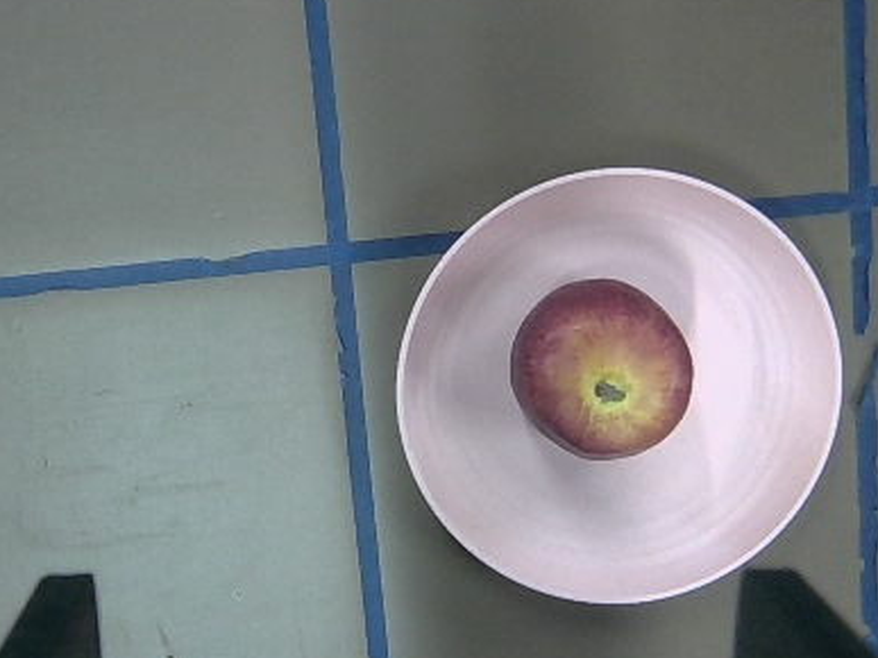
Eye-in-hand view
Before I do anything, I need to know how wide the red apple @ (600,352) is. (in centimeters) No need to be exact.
It's about 7 cm across.

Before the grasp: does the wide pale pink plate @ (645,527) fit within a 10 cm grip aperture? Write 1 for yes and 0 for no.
0

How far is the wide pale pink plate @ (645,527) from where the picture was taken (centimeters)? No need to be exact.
Around 50 cm.

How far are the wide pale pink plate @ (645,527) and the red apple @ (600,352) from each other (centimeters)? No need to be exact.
Around 12 cm, point to point.

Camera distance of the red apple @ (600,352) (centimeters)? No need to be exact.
Roughly 43 cm.

